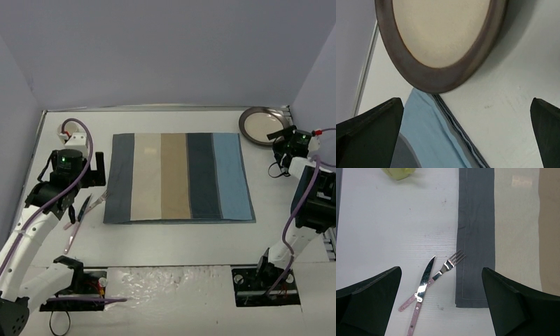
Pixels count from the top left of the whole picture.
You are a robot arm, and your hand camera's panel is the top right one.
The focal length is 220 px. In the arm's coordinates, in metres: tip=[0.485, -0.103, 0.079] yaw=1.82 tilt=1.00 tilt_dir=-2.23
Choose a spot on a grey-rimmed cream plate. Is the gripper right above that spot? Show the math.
Grey-rimmed cream plate: pixel (444, 4)
Where the gripper would land: (523, 87)
Gap right in the picture ~ -0.103 m
Gap up in the picture ~ 0.084 m
Picture right, in the arm's axes = (cos(yaw), sin(yaw)) = (cos(1.82), sin(1.82)) = (-0.247, 0.969)
Picture up, in the arm's axes = (-sin(yaw), cos(yaw)) = (-0.969, -0.247)
Move = gap right * picture right + gap up * picture up = -0.103 * (-0.247, 0.969) + 0.084 * (-0.969, -0.247) = (-0.056, -0.121) m
Target = tip + move = (0.485, -0.103) + (-0.056, -0.121) = (0.429, -0.224) m
Distance to move = sqrt((-0.056)**2 + (-0.121)**2) = 0.133 m
Lined up (within 0.02 m)? 0.133 >= 0.02, so no
